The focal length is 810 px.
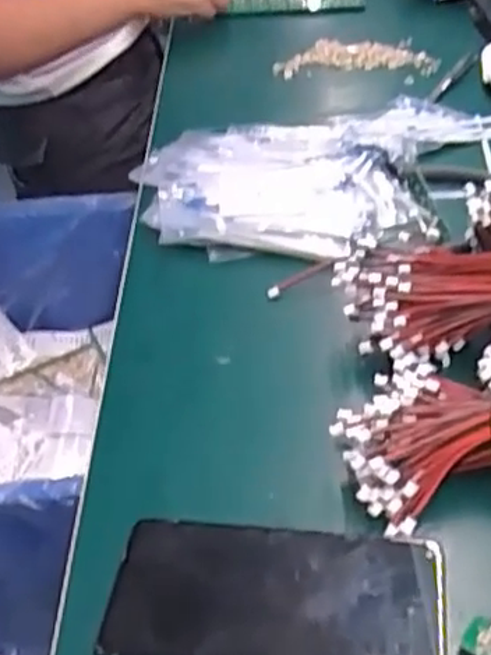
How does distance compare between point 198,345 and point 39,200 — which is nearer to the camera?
point 198,345

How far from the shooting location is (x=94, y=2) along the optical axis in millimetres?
821

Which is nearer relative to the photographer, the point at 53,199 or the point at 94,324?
the point at 53,199

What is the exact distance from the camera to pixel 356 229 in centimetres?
56.8

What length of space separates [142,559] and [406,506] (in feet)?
0.437

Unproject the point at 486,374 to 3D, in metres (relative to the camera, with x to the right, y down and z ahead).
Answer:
(0.132, 0.026, 0.443)

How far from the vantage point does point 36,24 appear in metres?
0.821

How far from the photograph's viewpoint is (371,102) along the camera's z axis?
71.6 cm

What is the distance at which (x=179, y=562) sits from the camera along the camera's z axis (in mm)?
411

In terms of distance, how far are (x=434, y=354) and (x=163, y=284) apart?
0.197m

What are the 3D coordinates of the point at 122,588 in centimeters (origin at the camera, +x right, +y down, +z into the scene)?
(-5.9, 12.5, 40.7)

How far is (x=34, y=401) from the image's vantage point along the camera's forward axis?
0.911 meters

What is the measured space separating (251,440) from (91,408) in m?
0.440

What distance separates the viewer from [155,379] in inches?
20.06

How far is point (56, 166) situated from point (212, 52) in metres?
0.269

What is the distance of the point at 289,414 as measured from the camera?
49.1 cm

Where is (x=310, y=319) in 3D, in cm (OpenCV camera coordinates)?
(4.3, -0.6, 53.9)

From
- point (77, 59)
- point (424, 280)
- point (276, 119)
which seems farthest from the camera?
point (77, 59)

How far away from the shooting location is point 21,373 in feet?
3.114

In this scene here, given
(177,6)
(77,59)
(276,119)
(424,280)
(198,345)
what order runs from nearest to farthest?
(424,280) < (198,345) < (276,119) < (177,6) < (77,59)

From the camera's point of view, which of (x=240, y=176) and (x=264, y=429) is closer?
(x=264, y=429)

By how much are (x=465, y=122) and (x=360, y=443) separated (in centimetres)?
38.1

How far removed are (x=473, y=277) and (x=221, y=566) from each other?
212 mm
